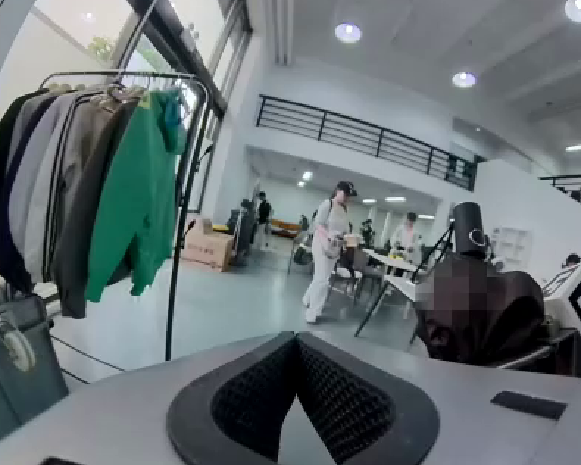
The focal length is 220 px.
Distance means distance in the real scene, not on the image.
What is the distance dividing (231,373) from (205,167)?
13.189 feet

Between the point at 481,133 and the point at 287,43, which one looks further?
the point at 481,133

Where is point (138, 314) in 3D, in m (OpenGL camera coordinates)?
(-1.254, -0.690, -1.584)

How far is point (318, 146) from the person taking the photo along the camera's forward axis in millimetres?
4755

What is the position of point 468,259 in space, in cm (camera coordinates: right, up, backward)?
(15.7, -2.5, -16.6)

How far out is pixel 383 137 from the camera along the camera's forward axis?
15.647 feet

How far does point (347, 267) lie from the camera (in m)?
3.089

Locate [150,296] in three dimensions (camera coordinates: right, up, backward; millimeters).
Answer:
(-1364, -638, -1931)

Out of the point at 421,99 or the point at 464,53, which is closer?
the point at 464,53

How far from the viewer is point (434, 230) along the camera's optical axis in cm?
509.6

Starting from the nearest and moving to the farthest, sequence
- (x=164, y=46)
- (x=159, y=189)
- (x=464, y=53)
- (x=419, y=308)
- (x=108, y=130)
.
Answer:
1. (x=419, y=308)
2. (x=108, y=130)
3. (x=159, y=189)
4. (x=164, y=46)
5. (x=464, y=53)

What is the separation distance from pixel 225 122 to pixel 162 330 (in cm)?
348.8

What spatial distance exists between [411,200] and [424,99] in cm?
264.2

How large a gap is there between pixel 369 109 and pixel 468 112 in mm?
2811

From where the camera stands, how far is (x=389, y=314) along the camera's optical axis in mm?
2895

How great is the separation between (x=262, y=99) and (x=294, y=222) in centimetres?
296.6

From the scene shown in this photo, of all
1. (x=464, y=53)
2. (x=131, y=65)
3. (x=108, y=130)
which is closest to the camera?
(x=108, y=130)

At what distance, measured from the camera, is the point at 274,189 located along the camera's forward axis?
5.046 m

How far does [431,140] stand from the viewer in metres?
4.775

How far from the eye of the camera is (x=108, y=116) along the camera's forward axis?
1.676 ft

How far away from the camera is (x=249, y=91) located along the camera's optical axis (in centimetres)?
384.9

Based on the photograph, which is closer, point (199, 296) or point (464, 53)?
point (199, 296)

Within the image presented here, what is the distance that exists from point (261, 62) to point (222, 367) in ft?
17.260
